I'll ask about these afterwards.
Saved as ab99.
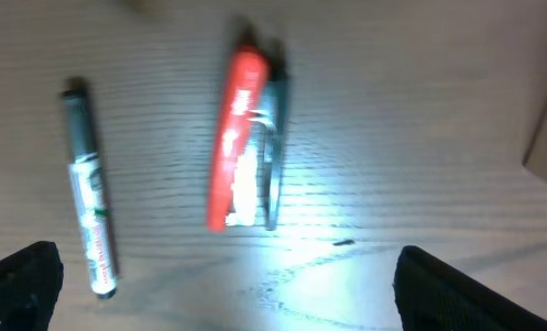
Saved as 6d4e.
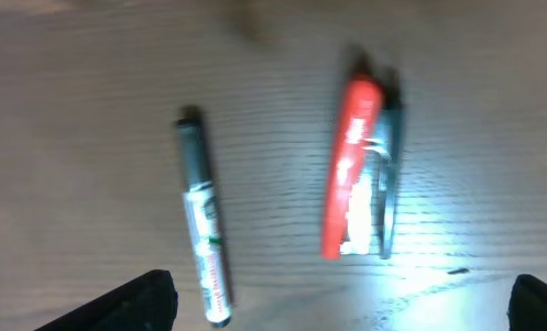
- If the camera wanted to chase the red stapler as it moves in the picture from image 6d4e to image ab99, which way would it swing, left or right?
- left
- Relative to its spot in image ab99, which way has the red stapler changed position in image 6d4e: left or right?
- right
